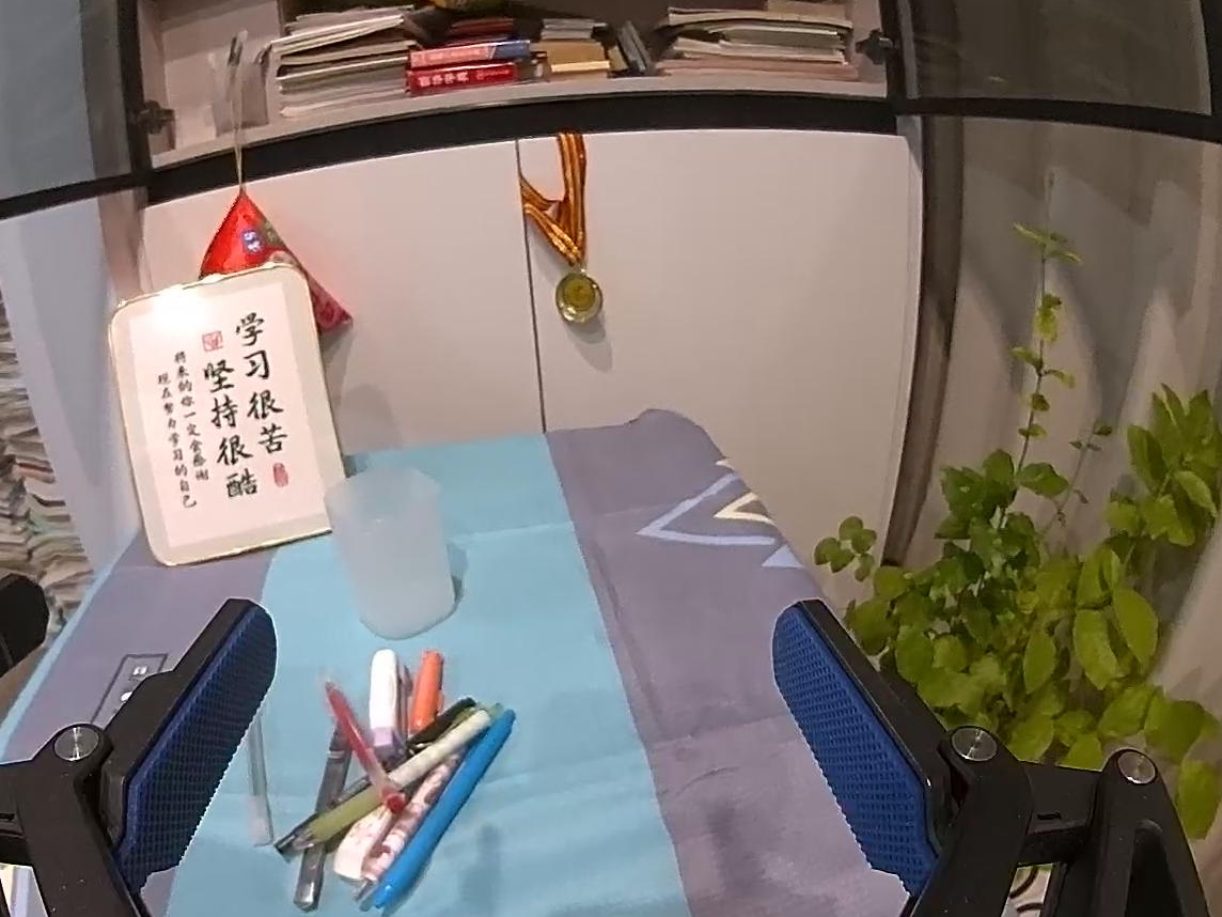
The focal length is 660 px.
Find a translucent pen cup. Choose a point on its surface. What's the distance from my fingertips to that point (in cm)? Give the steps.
Where the fingertips would meet: at (530, 600), depth ≈ 12.9 cm
Translucent pen cup: at (408, 560), depth ≈ 40.5 cm
Ahead = object depth - fingertip depth = 40.5 - 12.9 = 27.6 cm
Right of the fingertips ≈ -7.4 cm
Down from the fingertips ≈ 5.3 cm
Distance = √(ahead² + right² + down²) = √(27.6² + (-7.4)² + 5.3²) = 29.1 cm
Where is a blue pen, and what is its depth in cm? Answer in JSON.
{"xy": [479, 758], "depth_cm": 31.3}
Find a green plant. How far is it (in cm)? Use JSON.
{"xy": [1024, 637], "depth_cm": 47.3}
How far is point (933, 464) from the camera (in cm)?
90.3
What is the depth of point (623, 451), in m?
0.649
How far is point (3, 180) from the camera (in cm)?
66.6
